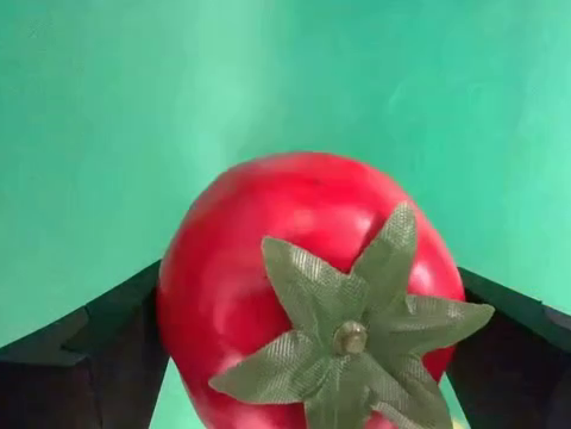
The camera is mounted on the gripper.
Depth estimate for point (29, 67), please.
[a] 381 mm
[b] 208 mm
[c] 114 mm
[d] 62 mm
b

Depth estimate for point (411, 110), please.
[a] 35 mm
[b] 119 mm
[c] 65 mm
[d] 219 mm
d

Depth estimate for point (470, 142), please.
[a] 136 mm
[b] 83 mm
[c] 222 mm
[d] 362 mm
c

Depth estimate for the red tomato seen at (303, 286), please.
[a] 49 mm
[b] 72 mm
b

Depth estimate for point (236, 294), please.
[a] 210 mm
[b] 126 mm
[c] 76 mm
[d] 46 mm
c

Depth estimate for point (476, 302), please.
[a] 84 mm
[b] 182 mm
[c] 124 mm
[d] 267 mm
a

